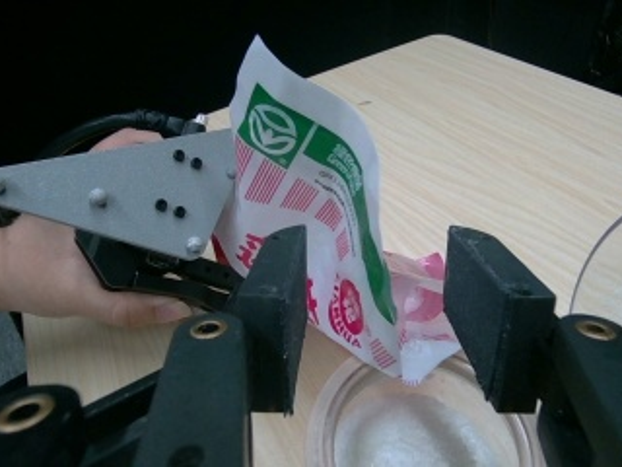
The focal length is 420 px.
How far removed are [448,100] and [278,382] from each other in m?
0.469

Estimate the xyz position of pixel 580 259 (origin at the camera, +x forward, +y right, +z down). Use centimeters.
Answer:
(29.0, 19.4, 1.9)

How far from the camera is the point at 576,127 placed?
406 millimetres

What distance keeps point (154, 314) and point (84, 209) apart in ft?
0.284

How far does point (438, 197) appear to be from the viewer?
0.358 metres

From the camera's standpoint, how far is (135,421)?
6.8 centimetres

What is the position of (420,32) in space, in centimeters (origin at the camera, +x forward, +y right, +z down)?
(144.9, 38.6, -70.5)

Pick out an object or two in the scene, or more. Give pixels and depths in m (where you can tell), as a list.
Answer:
- clear round cup (426, 429)
- red-and-green printed plastic packet (319, 234): 0.155 m

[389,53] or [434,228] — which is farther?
[389,53]

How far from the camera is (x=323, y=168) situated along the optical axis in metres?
0.139

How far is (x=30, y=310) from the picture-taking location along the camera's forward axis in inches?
9.42

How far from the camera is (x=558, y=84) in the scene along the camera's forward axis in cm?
47.1

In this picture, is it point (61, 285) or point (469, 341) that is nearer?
point (469, 341)

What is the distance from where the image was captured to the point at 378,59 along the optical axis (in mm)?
582

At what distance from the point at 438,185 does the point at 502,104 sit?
0.549 feet

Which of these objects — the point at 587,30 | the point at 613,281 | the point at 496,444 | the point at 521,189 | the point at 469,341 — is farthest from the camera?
the point at 587,30

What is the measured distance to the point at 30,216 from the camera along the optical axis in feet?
0.726

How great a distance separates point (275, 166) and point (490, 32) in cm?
159.0
